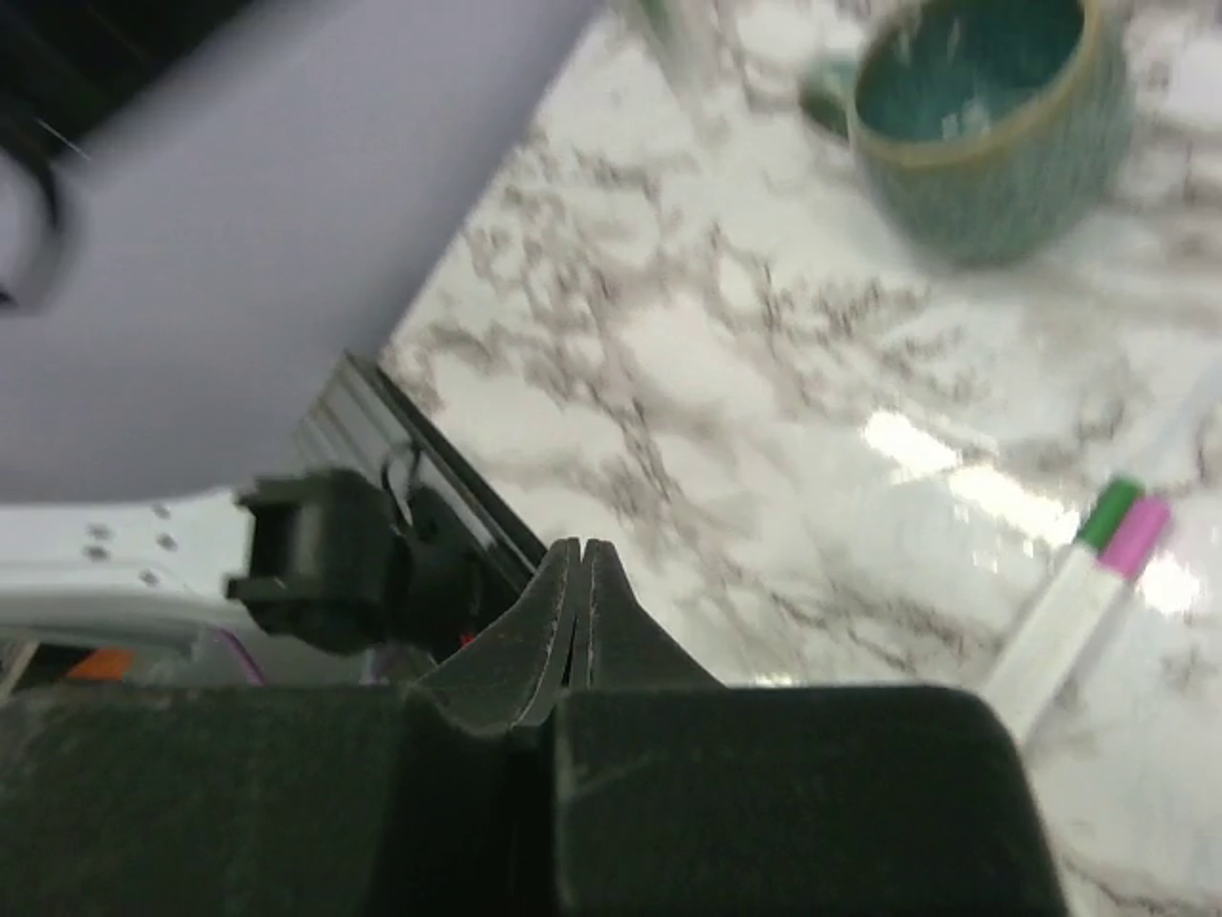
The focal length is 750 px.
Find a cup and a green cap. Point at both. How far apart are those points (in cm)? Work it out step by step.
Cup: at (1003, 67), depth ~ 33.9 cm
Green cap: at (1121, 491), depth ~ 28.1 cm
Gap across the image ~ 19.2 cm
Depth gap = 33.9 - 28.1 = 5.8 cm
Total distance = sqrt(gap across the image**2 + depth gap**2) = sqrt(19.2**2 + 5.8**2) = 20.1 cm
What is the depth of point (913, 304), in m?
0.363
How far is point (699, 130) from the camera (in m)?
0.490
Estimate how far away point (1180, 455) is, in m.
0.279
